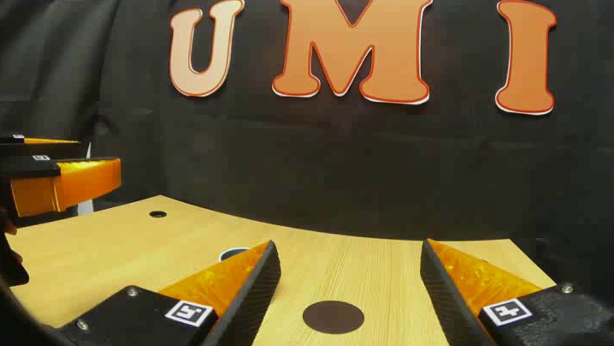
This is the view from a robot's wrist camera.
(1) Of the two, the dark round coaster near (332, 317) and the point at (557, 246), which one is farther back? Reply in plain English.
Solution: Out of the dark round coaster near (332, 317) and the point at (557, 246), the one further from the camera is the point at (557, 246).
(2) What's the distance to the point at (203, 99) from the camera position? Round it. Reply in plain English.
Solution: The depth of the point at (203, 99) is 75 cm.
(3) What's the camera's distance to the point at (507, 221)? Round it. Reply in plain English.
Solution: The z-distance from the camera to the point at (507, 221) is 58 cm.
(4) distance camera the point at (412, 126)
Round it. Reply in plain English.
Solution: The depth of the point at (412, 126) is 58 cm.
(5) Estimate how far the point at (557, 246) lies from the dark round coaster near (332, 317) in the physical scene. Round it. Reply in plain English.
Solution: Straight-line distance, the dark round coaster near (332, 317) to the point at (557, 246): 70 cm.
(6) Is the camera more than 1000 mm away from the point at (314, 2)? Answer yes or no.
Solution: No
